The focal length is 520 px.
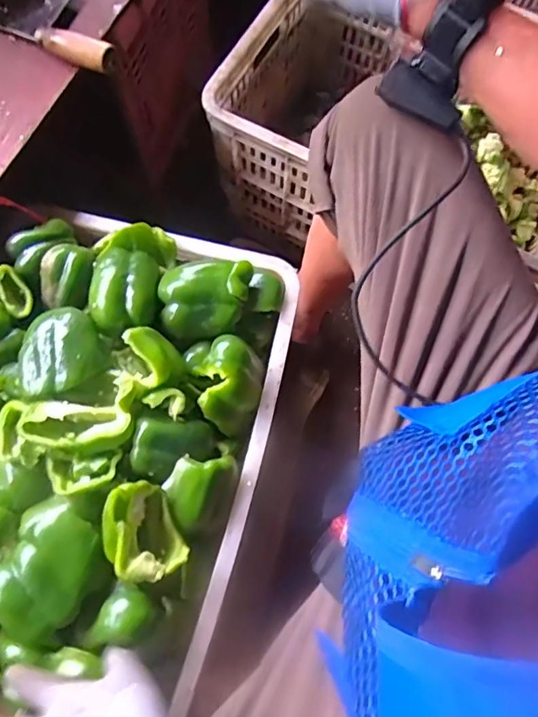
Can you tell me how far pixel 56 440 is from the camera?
48.4cm

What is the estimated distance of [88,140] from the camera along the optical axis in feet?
2.697

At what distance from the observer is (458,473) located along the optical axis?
271 mm

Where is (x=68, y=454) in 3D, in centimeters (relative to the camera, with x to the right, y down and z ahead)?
(-18.9, 9.0, 49.4)

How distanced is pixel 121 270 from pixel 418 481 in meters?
0.381

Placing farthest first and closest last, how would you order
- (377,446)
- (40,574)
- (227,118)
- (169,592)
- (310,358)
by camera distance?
(310,358), (227,118), (169,592), (40,574), (377,446)

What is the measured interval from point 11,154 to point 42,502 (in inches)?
14.63

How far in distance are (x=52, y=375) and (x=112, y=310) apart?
0.087m

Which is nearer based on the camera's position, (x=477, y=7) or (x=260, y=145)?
(x=477, y=7)

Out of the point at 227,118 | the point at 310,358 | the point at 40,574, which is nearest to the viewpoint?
the point at 40,574

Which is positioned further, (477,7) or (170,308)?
(170,308)

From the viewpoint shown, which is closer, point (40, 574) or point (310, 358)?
point (40, 574)

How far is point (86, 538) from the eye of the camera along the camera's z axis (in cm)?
46.6

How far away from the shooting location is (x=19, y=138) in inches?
22.26

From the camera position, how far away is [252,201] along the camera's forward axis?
0.822m

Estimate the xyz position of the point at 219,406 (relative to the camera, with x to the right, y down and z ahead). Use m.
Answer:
(-0.049, 0.047, 0.519)

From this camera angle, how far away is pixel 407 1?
1.204 feet

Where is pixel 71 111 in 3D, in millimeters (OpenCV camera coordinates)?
(-304, -381, 778)

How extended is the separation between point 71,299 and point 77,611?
0.983ft

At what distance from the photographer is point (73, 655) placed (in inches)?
17.66

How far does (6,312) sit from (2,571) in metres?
0.250

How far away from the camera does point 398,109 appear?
0.422 meters

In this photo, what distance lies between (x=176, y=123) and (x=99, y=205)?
20.3 centimetres
